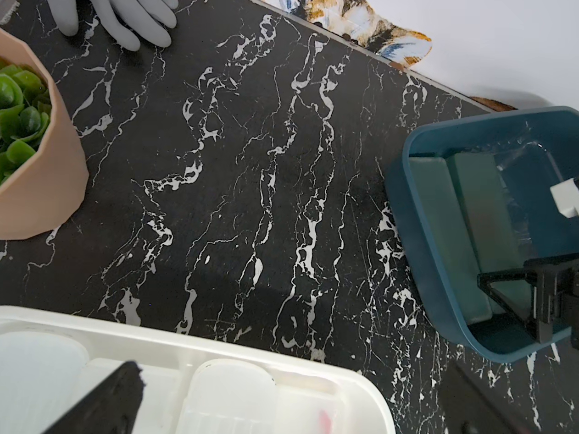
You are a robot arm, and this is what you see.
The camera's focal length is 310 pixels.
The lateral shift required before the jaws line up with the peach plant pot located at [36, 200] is 18.9 centimetres to the left.
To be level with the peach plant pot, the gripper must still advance 14.1 centimetres.
